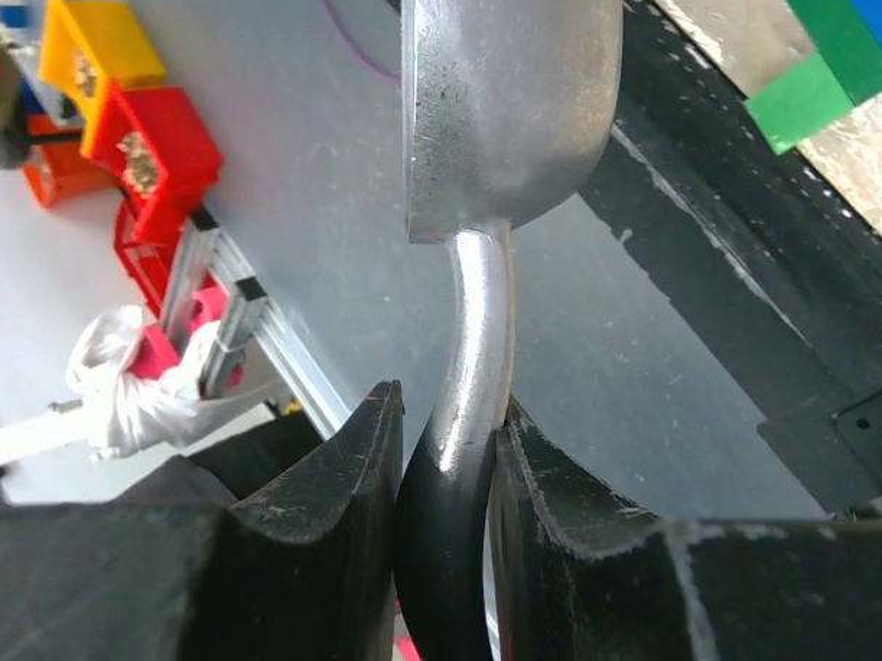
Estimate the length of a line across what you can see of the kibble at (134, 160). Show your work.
True size ≈ 7.3 cm
Edge pixels: (123, 137), (150, 193)
Size in pixels = sqrt((150 - 123)^2 + (193 - 137)^2) = 62 px
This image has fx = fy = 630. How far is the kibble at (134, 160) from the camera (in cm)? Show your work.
Depth = focal length * true size / size in pixels = 630 * 7.3 / 62 = 74.2 cm
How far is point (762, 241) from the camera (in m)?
0.355
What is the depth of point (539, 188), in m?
0.116
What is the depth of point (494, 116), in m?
0.105
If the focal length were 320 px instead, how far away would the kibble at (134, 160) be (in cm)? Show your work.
Depth = focal length * true size / size in pixels = 320 * 7.3 / 62 = 37.7 cm
